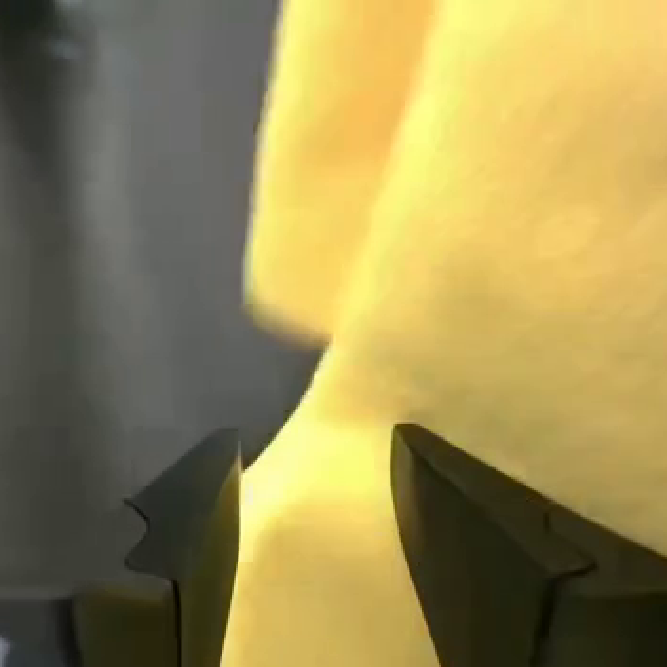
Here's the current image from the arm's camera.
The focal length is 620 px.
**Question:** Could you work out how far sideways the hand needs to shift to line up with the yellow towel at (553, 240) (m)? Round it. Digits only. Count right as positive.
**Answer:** 0.03

